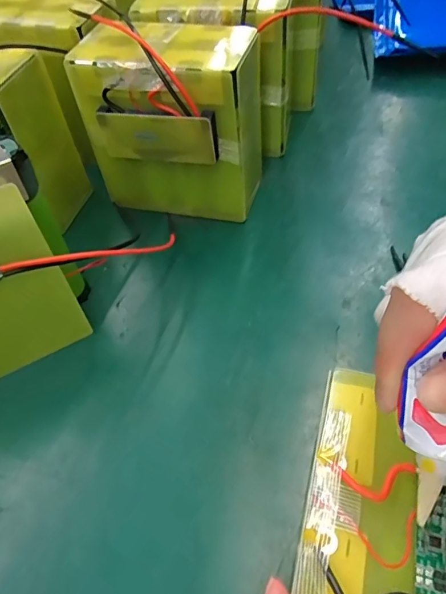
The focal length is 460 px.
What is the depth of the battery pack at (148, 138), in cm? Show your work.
Endpoints: (164, 23), (164, 213)
Physical size: about 16.8 cm
Size in pixels = 213 - 23 = 190 px
Depth = focal length * physical size / size in pixels = 460 * 16.8 / 190 = 40.7 cm
